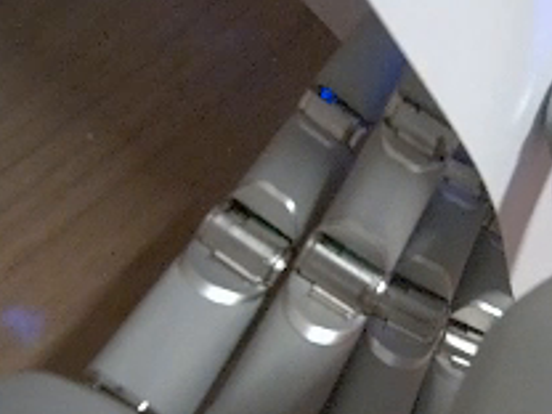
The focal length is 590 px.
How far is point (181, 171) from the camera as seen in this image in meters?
0.188

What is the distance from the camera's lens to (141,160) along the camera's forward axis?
183 mm

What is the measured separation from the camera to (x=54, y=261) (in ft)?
0.579

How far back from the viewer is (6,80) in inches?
6.64

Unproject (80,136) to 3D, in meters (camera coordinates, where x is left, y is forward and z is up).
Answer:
(0.048, 0.176, 0.015)

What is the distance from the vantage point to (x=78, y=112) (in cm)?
17.5

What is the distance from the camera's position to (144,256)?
0.609 feet

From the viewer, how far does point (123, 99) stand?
0.180 metres

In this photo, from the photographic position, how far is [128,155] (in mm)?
181

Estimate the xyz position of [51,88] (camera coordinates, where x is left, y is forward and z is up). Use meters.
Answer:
(0.053, 0.173, 0.025)

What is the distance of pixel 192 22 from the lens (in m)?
0.185

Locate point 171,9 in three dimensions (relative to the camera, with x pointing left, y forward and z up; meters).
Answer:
(0.025, 0.183, 0.048)
